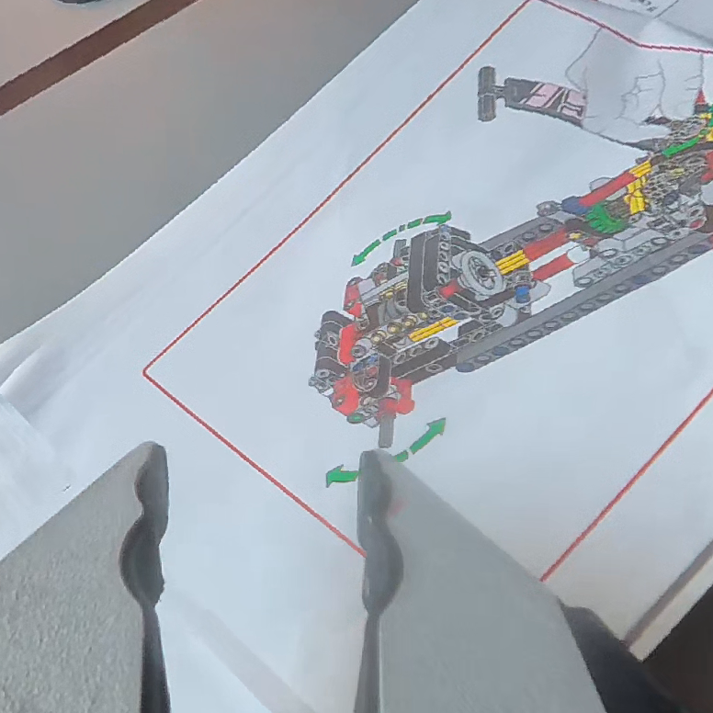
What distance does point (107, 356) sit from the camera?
0.778ft

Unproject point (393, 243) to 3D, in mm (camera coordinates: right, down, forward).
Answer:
(9, -30, 245)

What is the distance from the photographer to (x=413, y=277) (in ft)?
0.768

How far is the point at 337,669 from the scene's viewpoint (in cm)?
16.4

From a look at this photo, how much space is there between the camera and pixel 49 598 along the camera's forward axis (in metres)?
0.085

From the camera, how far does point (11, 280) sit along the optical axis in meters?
0.271

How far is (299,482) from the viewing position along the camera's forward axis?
198 millimetres

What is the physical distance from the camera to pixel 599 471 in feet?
0.606

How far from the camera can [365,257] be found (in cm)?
24.3

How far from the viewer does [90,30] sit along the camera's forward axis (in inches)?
14.60
